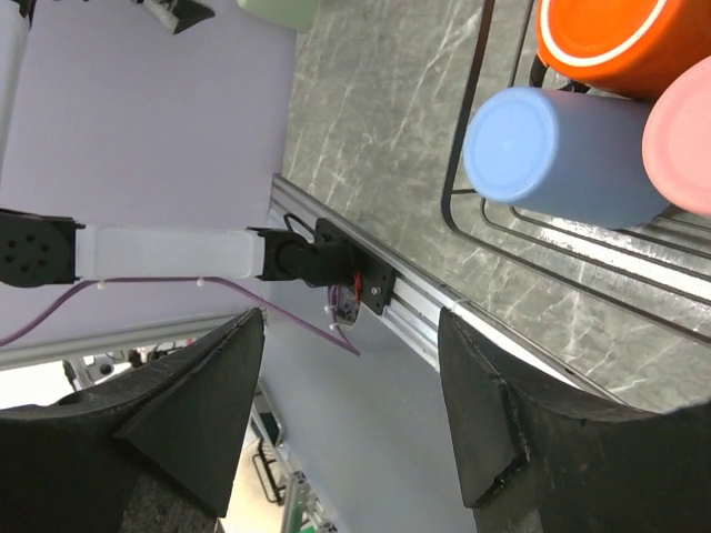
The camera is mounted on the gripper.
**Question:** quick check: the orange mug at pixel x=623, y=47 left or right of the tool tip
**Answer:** Right.

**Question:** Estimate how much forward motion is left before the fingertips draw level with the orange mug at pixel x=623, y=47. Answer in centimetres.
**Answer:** Approx. 14.6 centimetres.

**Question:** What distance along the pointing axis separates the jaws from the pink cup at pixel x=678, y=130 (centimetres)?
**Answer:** Approx. 6.5 centimetres.

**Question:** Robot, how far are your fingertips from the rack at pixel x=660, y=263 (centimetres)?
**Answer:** Approx. 27.3 centimetres.

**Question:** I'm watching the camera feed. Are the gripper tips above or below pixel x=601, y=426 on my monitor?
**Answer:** Above.

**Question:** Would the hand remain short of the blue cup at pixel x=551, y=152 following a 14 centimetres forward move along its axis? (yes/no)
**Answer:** No.

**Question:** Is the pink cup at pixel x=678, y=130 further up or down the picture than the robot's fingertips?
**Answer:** Up.

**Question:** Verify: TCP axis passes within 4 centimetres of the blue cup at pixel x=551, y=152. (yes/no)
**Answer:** No.

